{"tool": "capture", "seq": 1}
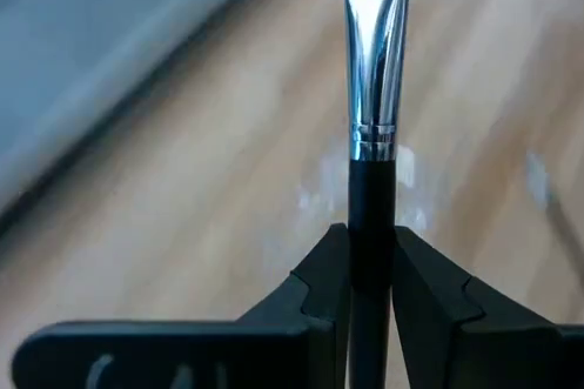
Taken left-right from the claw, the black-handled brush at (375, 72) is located 0.2 centimetres to the left.
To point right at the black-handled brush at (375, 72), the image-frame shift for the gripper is up.
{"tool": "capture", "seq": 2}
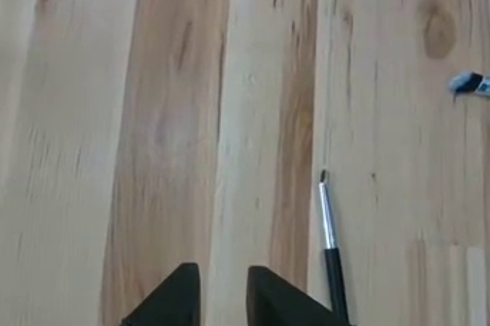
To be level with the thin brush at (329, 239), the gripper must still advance 9.1 centimetres.
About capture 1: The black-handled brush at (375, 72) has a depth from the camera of 9.0 centimetres.
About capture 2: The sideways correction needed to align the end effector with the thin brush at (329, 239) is 5.1 centimetres to the right.
